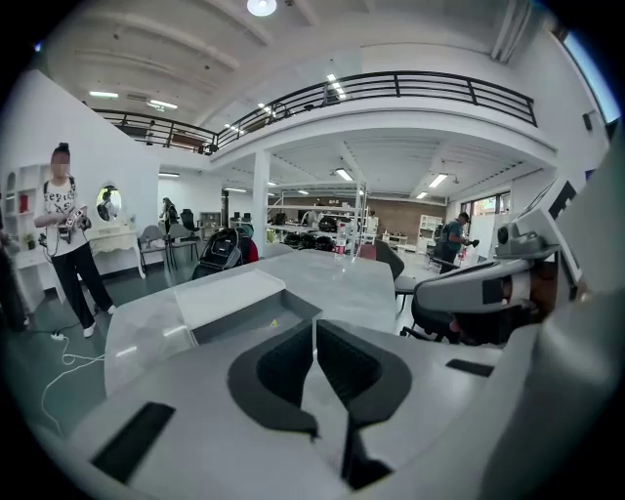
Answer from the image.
1. Now find how far the spot at pixel (296, 136) is from the spot at pixel (179, 261). Answer in meters.
The segment joining the spot at pixel (179, 261) and the spot at pixel (296, 136) has a length of 3.33 m.
2. Now find how far the spot at pixel (385, 151) is from the spot at pixel (231, 184). Answer in meters.
The segment joining the spot at pixel (231, 184) and the spot at pixel (385, 151) has a length of 4.95 m.
3. Now find how far the spot at pixel (314, 278) is from the spot at pixel (240, 313). Answer in meters.
The segment joining the spot at pixel (240, 313) and the spot at pixel (314, 278) has a length of 0.38 m.
4. depth from camera for the spot at pixel (240, 313)
Answer in meters.
The range from the camera to the spot at pixel (240, 313) is 0.28 m.
5. What is the distance between the camera and the spot at pixel (231, 184), in meters?
The picture puts the spot at pixel (231, 184) at a depth of 4.71 m.
6. Estimate the camera's range to the spot at pixel (314, 278). Answer in meters.
The estimated depth of the spot at pixel (314, 278) from the camera is 0.62 m.
7. Is the spot at pixel (385, 151) nearer to the point the photo was taken from than the spot at pixel (192, 216)?
Yes.
8. What is the depth value of the spot at pixel (296, 136), in meters?
From the lens, the spot at pixel (296, 136) is about 2.22 m away.
